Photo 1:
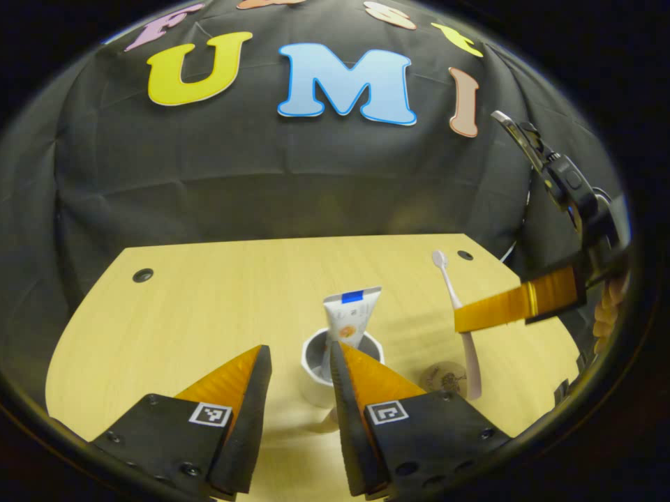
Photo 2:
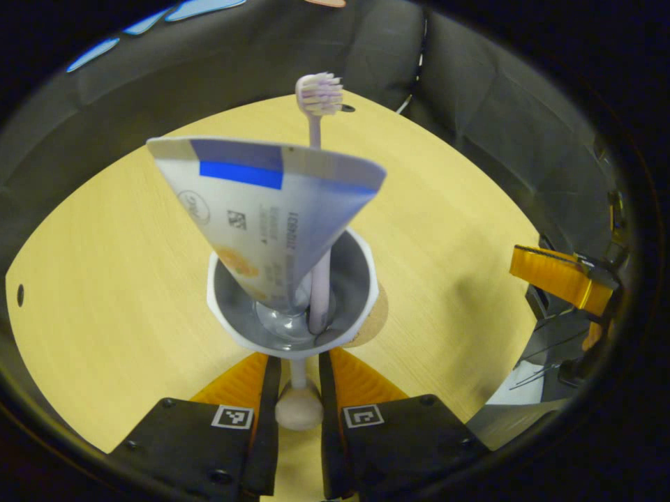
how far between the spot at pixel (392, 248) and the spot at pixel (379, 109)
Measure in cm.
41.8cm

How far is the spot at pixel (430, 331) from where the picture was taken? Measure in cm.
21.4cm

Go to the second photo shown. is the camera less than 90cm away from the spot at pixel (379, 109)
yes

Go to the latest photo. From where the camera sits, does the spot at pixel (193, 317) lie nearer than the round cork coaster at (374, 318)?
yes

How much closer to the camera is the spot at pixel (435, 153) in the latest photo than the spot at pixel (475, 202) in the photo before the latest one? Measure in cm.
37.8cm

